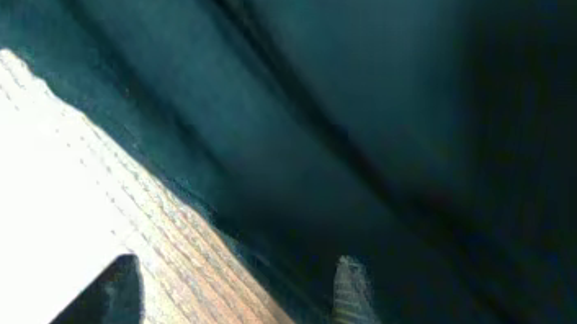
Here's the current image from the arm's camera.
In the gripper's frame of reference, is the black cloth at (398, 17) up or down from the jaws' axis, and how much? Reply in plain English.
It's 27 millimetres up.
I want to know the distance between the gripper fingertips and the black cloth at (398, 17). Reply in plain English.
I'd put it at 106 millimetres.
